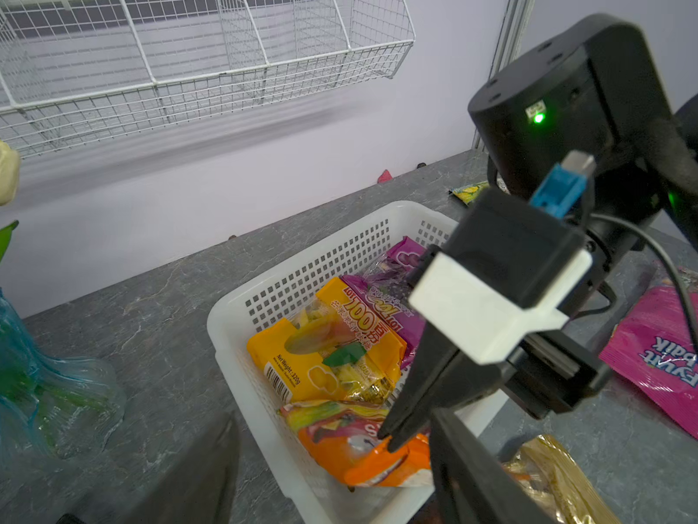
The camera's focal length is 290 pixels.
Which do the jaws come closer to, the white basket near (275, 293) or the mid-sized yellow candy bag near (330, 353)? Answer: The mid-sized yellow candy bag.
